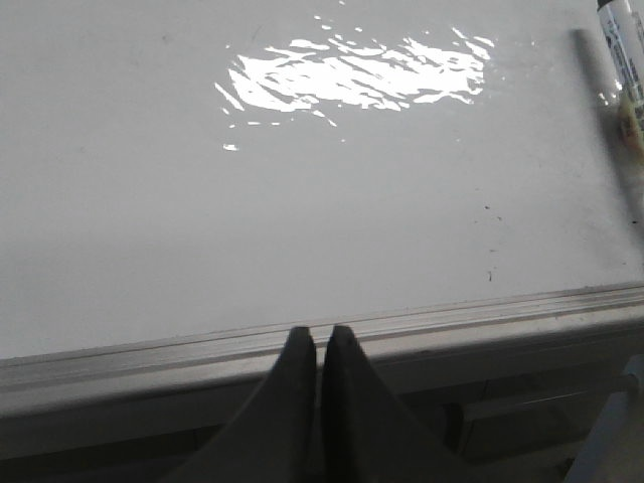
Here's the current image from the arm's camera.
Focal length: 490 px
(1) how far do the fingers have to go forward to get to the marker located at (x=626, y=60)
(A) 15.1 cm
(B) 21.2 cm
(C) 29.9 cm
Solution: A
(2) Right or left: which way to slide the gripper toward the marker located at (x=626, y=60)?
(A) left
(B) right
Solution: B
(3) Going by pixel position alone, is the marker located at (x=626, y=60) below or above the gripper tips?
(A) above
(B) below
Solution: A
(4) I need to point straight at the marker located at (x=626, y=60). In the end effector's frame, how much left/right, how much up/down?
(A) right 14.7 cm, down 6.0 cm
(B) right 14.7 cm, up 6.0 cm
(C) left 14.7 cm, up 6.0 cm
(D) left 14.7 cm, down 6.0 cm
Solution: B
